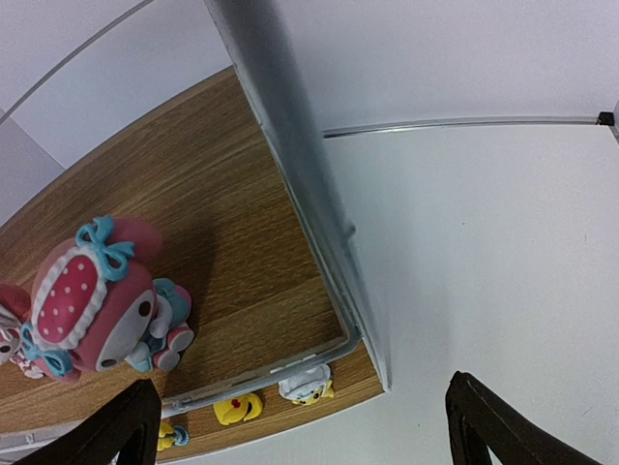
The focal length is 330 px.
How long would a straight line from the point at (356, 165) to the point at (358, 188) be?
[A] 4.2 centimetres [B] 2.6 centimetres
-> [A]
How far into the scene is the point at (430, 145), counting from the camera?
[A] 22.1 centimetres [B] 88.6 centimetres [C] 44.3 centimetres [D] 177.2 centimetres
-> [C]
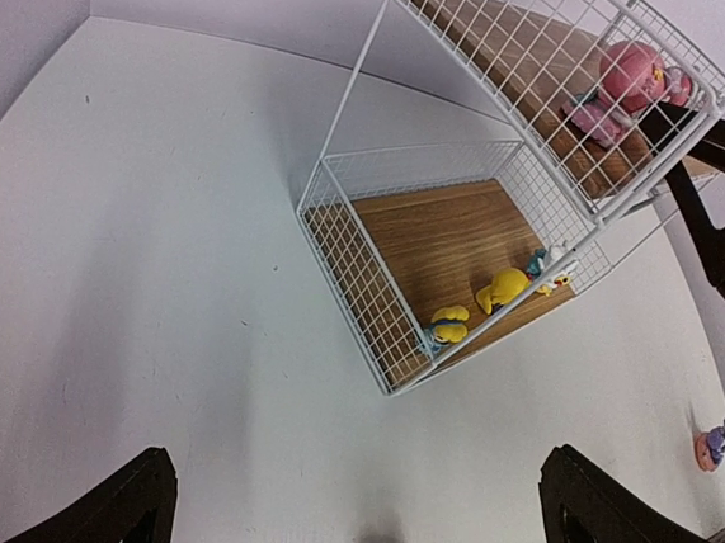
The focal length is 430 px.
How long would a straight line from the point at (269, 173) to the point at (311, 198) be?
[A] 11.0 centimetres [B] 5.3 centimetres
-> [B]
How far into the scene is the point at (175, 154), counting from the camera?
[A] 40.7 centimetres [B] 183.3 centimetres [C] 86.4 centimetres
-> [A]
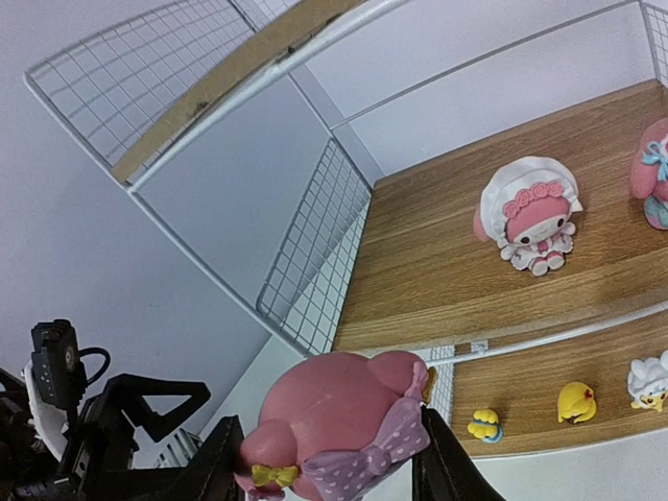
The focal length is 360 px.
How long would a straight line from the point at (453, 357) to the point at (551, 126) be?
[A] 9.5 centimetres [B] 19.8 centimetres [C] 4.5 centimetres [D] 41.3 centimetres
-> [B]
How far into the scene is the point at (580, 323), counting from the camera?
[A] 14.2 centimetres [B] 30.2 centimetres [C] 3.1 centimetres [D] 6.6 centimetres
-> [A]
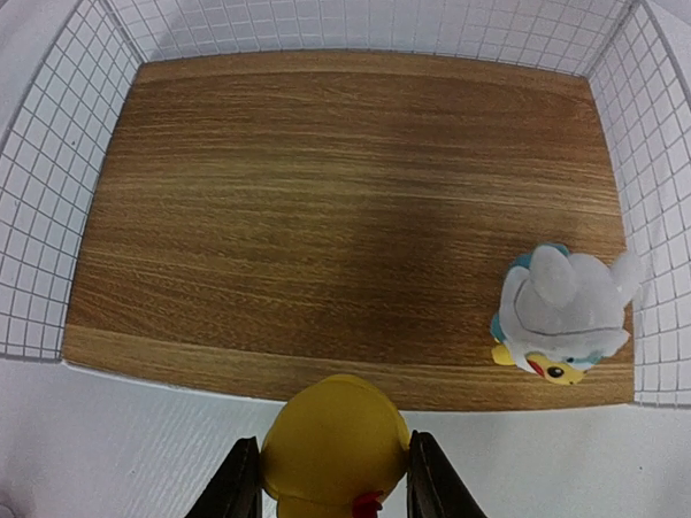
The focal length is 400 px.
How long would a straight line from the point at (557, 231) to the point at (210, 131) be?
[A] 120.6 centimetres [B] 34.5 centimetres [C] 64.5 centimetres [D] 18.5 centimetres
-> [D]
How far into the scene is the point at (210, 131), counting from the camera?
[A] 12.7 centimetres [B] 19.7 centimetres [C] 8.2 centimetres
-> [B]
